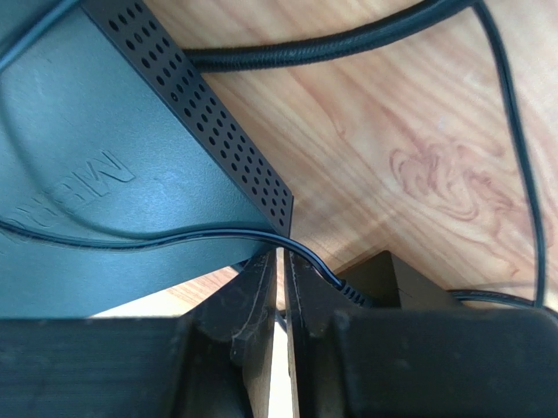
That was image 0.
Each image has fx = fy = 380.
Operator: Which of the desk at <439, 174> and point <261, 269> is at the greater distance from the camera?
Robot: I'd go with the desk at <439, 174>.
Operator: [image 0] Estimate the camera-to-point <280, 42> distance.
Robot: Estimated at 110 mm.
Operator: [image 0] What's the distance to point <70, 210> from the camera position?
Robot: Approximately 116 mm.
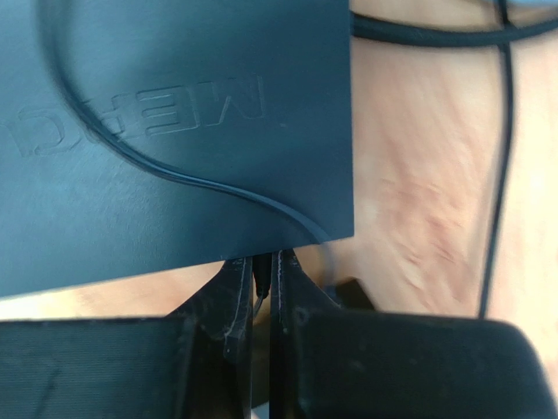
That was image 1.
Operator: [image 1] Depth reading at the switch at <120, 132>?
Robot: Somewhere near 103 mm.
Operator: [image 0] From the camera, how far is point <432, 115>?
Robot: Around 120 mm.
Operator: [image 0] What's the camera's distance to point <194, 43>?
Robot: Estimated at 112 mm.
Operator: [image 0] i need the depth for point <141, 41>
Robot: Roughly 88 mm from the viewpoint.
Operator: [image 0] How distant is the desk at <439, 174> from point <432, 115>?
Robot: Roughly 24 mm.
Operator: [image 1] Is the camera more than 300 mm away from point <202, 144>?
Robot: No
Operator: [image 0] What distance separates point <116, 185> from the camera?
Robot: 107 mm from the camera.
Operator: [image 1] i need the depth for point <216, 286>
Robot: Depth: 96 mm.
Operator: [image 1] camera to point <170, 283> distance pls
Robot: 152 mm.
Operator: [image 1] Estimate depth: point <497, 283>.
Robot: 188 mm, roughly.
